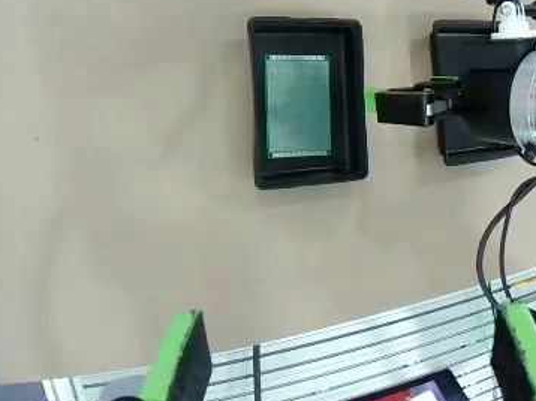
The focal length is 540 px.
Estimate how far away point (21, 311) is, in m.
0.505
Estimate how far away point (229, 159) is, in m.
0.600
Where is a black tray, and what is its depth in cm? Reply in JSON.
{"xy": [312, 53], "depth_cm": 63.3}
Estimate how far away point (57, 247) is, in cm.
52.2
